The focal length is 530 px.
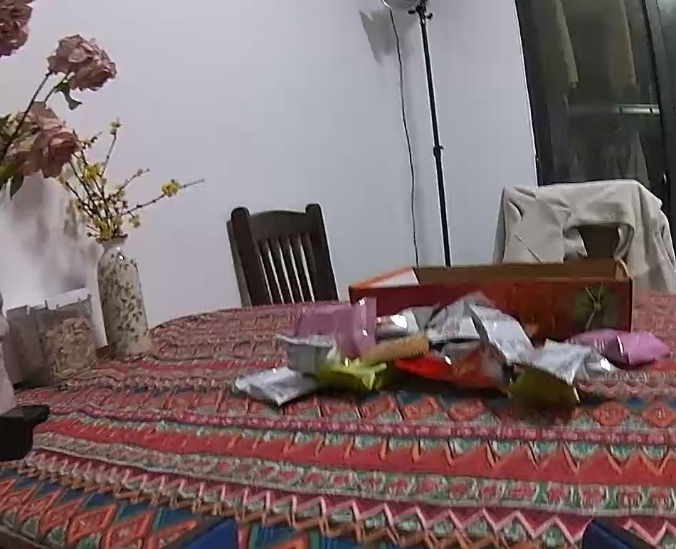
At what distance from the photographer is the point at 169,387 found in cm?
55.7

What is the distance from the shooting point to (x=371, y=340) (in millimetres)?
504

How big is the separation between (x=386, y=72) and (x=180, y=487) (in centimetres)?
205.1

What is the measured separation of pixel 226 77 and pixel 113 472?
1139mm

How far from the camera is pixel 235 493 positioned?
286mm

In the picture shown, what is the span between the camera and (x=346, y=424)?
1.231ft

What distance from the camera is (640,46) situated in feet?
6.377

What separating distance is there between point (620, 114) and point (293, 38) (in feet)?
4.723

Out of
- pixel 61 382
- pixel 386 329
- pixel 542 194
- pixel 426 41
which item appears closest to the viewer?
pixel 386 329

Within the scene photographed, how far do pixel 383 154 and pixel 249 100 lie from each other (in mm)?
759

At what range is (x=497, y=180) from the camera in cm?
206.7

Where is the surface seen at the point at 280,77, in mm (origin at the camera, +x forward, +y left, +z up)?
(1487, 179, 586)

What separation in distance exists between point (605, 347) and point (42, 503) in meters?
0.478

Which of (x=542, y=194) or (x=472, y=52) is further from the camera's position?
(x=472, y=52)

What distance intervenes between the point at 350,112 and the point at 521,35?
2.837 feet

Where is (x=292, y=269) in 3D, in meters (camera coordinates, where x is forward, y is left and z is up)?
(1.416, 0.122, 0.014)

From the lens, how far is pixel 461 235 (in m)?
2.095

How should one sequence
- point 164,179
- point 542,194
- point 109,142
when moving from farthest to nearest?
point 542,194
point 164,179
point 109,142

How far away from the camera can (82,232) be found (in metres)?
0.865

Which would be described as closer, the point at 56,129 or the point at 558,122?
the point at 56,129

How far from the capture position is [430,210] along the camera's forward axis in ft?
6.913

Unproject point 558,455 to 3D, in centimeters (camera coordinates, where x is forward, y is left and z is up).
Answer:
(27.4, -12.8, -10.2)

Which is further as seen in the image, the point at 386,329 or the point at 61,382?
the point at 61,382
